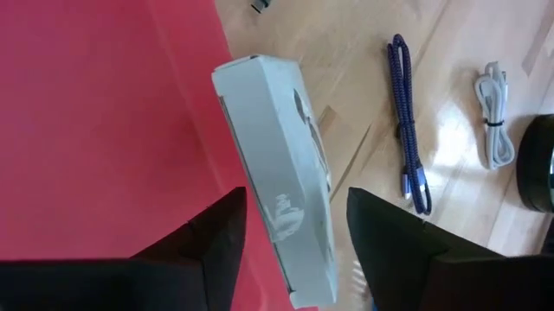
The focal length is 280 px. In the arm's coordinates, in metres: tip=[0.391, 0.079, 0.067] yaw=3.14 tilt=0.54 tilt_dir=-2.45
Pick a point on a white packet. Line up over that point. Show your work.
White packet: pixel (276, 173)
Going straight down, the gripper lands at: (302, 201)
Offset right in the image ≈ -0.019 m
Offset up in the image ≈ 0.013 m
Image right, in the arm's axes = (cos(yaw), sin(yaw)) = (cos(3.14), sin(3.14)) = (-1.000, 0.002)
Image up, in the arm's axes = (-sin(yaw), cos(yaw)) = (-0.002, -1.000)
Move = offset right × image right + offset up × image up = -0.019 × (-1.000, 0.002) + 0.013 × (-0.002, -1.000) = (0.019, -0.013) m
Goal = tip + move = (0.391, 0.079) + (0.019, -0.013) = (0.410, 0.066) m
Distance to move = √(0.019² + (-0.013)²) = 0.023 m
Lined up already (within 0.02 m)? 0.023 ≥ 0.02, so no
